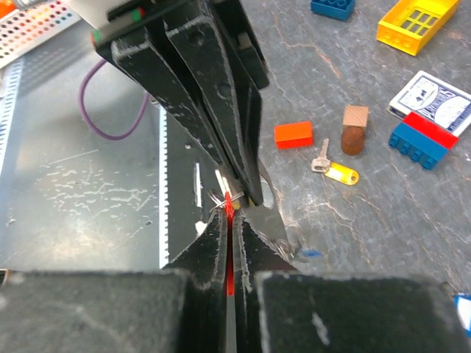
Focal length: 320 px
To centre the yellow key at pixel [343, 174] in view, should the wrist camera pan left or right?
right
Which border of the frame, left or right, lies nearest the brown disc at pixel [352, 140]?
right
